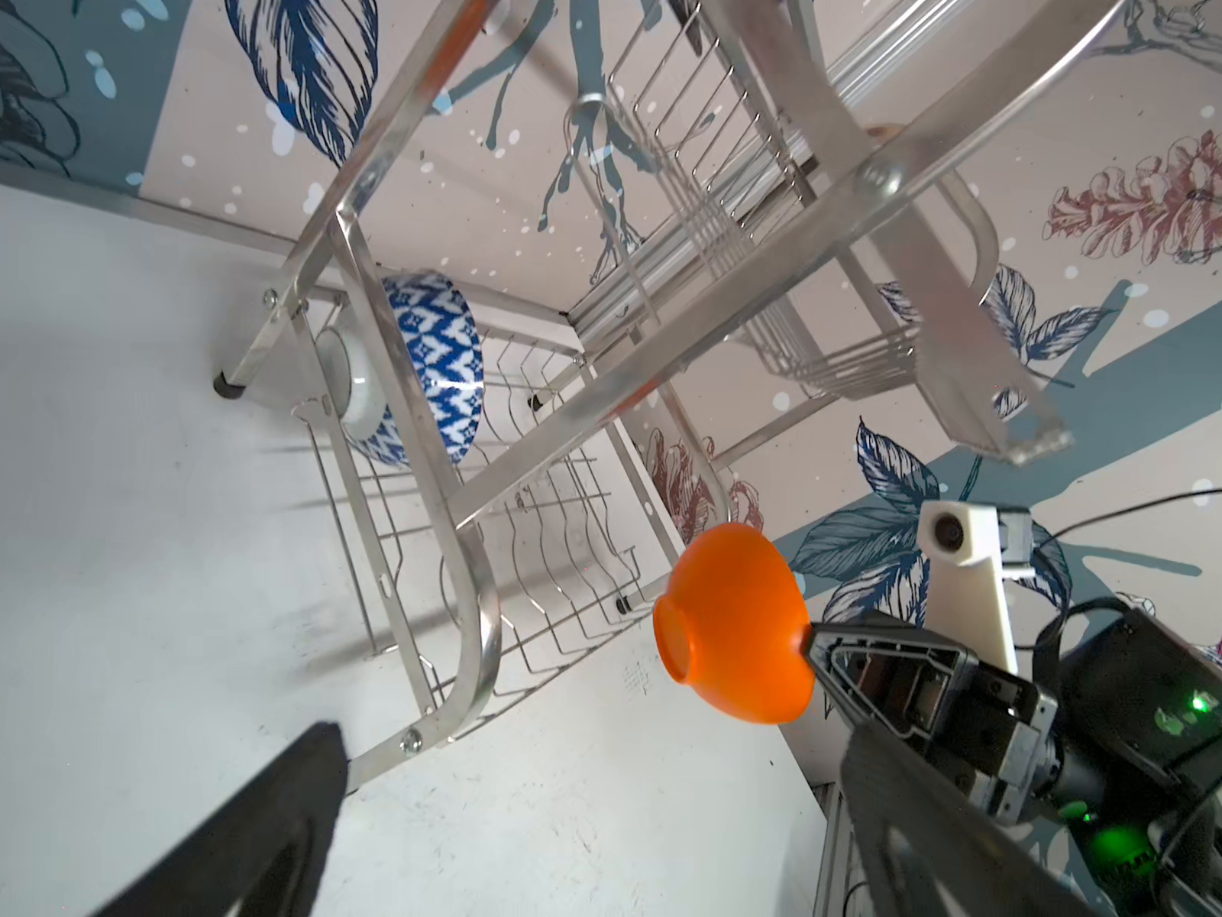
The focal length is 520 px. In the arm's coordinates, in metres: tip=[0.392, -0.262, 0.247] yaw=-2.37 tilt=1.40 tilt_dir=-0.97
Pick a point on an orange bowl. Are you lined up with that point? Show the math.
Orange bowl: at (734, 627)
Going straight down, the gripper lands: below the image
Gap right in the image ≈ 0.160 m
Gap up in the image ≈ 0.113 m
Image right, in the arm's axes = (cos(yaw), sin(yaw)) = (cos(-2.37), sin(-2.37)) = (-0.717, -0.697)
Image up, in the arm's axes = (-sin(yaw), cos(yaw)) = (0.697, -0.717)
Move = gap right × image right + gap up × image up = 0.160 × (-0.717, -0.697) + 0.113 × (0.697, -0.717) = (-0.036, -0.193) m
Goal = tip + move = (0.392, -0.262) + (-0.036, -0.193) = (0.356, -0.455) m
Distance to move = √((-0.036)² + (-0.193)²) = 0.196 m
Lined up (within 0.02 m)? 0.196 ≥ 0.02, so no
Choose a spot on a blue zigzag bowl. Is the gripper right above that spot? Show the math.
Blue zigzag bowl: at (440, 358)
Going straight down, the gripper lands: below the image
Gap right in the image ≈ -0.024 m
Gap up in the image ≈ 0.193 m
Image right, in the arm's axes = (cos(yaw), sin(yaw)) = (cos(-2.37), sin(-2.37)) = (-0.717, -0.697)
Image up, in the arm's axes = (-sin(yaw), cos(yaw)) = (0.697, -0.717)
Move = gap right × image right + gap up × image up = -0.024 × (-0.717, -0.697) + 0.193 × (0.697, -0.717) = (0.152, -0.122) m
Goal = tip + move = (0.392, -0.262) + (0.152, -0.122) = (0.544, -0.384) m
Distance to move = √(0.152² + (-0.122)²) = 0.195 m
Lined up (within 0.02 m)? 0.195 ≥ 0.02, so no
